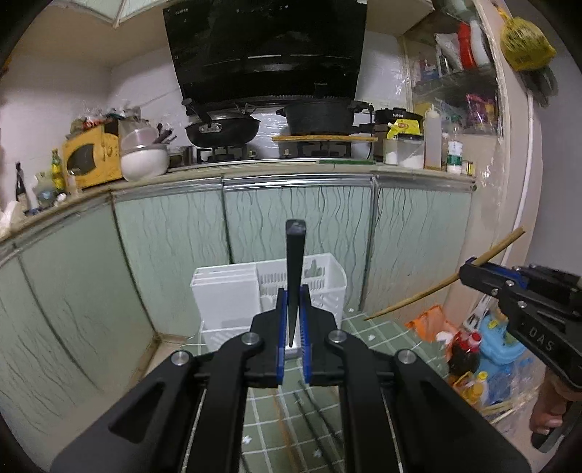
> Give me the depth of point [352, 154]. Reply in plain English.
1.099 metres or so.
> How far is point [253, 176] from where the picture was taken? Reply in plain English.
I'd estimate 0.618 metres.
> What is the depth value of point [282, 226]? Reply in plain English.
It's roughly 0.677 metres from the lens.
